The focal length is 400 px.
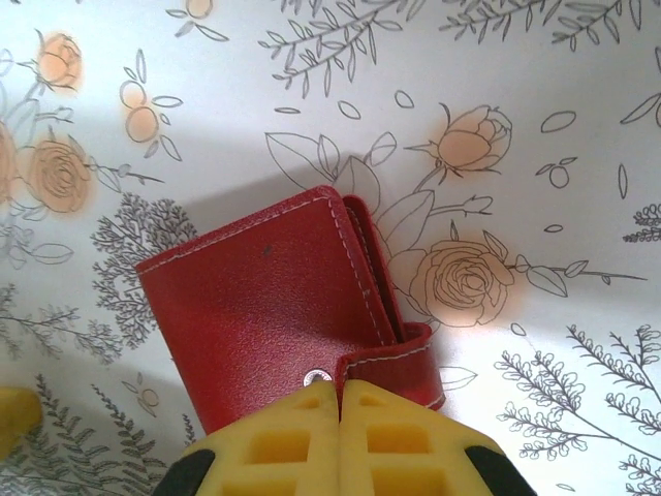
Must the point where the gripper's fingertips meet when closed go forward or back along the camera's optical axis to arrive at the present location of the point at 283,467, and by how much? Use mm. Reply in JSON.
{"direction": "back", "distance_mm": 35}

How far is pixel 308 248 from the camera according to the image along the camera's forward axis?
0.103 m

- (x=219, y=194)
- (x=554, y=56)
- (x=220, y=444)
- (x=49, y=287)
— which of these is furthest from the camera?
(x=49, y=287)

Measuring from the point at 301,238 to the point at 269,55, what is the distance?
5.8 centimetres

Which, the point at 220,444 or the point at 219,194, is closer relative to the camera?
the point at 220,444

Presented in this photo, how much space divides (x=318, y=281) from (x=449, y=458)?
0.054 meters

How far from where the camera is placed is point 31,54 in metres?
0.141

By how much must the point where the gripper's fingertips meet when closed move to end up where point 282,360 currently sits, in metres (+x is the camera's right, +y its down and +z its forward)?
(-0.015, -0.005, 0.018)

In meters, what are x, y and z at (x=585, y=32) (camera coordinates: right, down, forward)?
(0.061, -0.052, 0.097)

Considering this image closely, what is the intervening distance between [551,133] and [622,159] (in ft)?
0.059

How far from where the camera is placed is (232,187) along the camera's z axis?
0.130 meters

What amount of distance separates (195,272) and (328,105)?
0.060 metres

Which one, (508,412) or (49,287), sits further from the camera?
(49,287)

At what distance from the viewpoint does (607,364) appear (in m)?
0.109

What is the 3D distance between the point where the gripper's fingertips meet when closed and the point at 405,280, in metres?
0.043

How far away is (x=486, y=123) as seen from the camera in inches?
4.19

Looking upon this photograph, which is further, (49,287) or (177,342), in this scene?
(49,287)

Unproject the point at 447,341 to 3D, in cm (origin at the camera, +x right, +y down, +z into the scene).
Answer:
(3.4, 2.8, 12.0)

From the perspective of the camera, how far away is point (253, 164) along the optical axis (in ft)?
0.415

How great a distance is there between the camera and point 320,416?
73mm

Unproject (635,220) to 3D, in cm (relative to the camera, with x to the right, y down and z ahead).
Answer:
(7.7, -0.7, 10.1)

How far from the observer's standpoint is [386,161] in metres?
0.115

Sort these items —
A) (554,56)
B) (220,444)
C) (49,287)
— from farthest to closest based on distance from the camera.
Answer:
1. (49,287)
2. (554,56)
3. (220,444)

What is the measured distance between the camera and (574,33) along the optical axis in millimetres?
97

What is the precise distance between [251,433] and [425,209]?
0.245 ft

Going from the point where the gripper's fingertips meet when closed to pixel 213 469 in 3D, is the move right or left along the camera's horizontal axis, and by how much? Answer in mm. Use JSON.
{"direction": "left", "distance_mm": 19}
